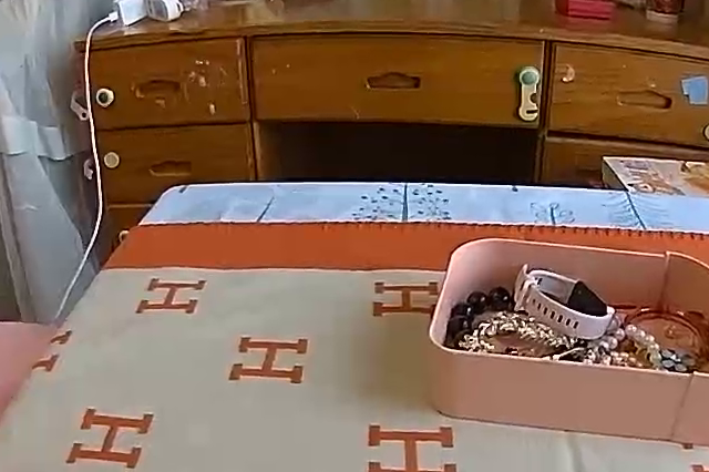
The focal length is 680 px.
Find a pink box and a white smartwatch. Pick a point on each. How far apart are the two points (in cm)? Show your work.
Pink box: at (695, 408), depth: about 34.9 cm
White smartwatch: at (571, 318), depth: about 40.4 cm
Gap across the image: about 7.7 cm
Depth gap = 40.4 - 34.9 = 5.5 cm
Distance = sqrt(gap across the image^2 + depth gap^2) = sqrt(7.7^2 + 5.5^2) = 9.5 cm
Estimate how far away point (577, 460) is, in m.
0.355
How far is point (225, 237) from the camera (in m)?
0.547
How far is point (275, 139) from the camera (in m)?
1.172
